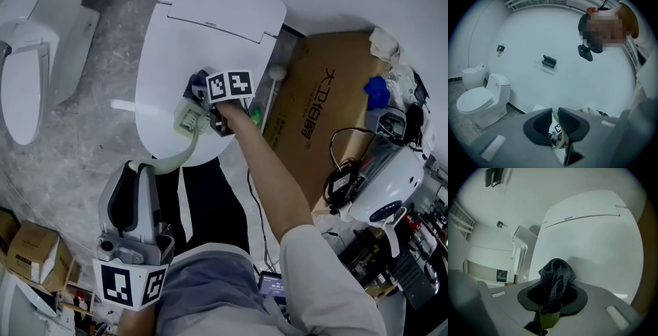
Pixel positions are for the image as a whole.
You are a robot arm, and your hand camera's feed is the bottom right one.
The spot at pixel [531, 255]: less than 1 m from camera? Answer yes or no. Yes
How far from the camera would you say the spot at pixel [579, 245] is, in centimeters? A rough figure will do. 12 cm
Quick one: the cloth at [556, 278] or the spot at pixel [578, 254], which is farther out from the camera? The spot at pixel [578, 254]
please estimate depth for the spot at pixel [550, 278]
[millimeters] 77 mm
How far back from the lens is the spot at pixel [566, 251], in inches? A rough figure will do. 5 in
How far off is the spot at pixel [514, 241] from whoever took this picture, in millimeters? 769 mm
